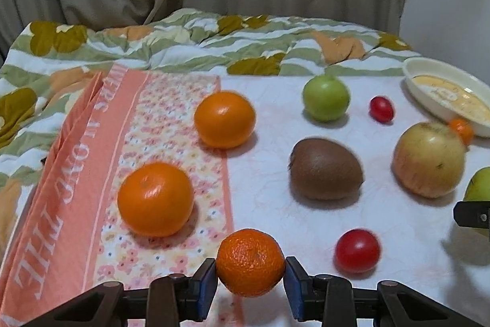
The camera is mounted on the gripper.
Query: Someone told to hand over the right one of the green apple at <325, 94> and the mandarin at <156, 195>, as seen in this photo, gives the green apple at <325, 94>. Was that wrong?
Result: No.
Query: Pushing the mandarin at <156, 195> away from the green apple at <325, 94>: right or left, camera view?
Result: Left.
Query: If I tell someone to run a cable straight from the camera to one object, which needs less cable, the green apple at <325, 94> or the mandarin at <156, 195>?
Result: The mandarin.
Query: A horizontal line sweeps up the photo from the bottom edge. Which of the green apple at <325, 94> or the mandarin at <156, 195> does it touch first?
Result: The mandarin.
